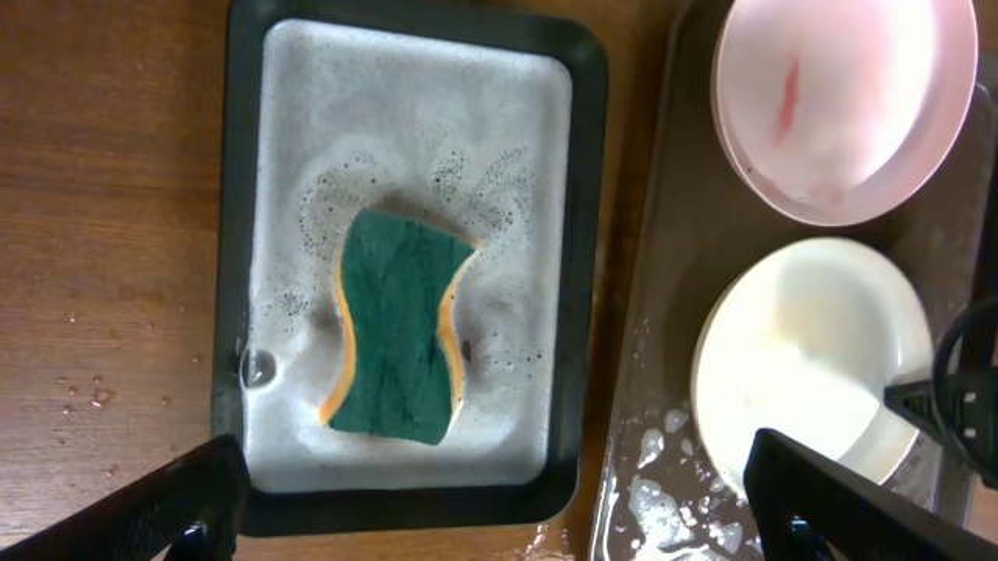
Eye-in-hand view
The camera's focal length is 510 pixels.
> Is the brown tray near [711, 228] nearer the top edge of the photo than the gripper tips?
Yes.
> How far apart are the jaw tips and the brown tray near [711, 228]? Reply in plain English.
The brown tray near [711, 228] lies roughly 28.4 centimeters from the fingertips.
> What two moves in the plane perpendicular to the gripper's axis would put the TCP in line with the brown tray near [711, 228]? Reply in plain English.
Aligning the claw with the brown tray near [711, 228] in the gripper's frame takes 13.8 centimeters right and 4.4 centimeters down.
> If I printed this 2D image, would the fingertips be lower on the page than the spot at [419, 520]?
No.
